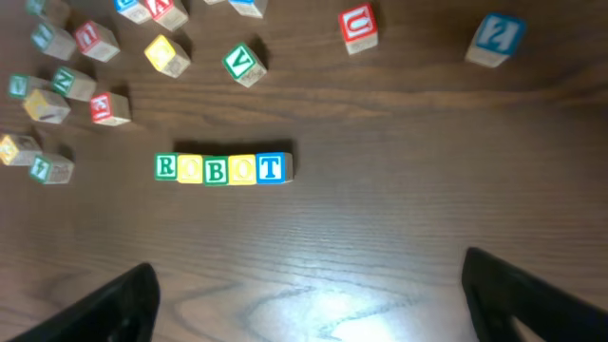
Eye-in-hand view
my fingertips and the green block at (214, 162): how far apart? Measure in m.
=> Approximately 0.248 meters
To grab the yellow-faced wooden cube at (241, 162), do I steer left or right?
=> Left
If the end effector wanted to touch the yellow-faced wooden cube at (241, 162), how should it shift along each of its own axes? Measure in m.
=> Left: 0.062 meters, down: 0.053 meters, forward: 0.216 meters
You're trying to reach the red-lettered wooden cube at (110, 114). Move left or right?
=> Left
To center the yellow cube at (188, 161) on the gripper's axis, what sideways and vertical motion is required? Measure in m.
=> Left: 0.122 meters, down: 0.058 meters
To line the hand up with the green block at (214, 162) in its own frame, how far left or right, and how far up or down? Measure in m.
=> Left: 0.092 meters, down: 0.056 meters
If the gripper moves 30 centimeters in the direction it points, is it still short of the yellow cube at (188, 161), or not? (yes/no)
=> No
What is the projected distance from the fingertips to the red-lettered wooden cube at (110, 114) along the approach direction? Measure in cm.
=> Approximately 27.8 centimeters
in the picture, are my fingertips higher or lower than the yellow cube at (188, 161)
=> Lower
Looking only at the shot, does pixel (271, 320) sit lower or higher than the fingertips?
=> Lower
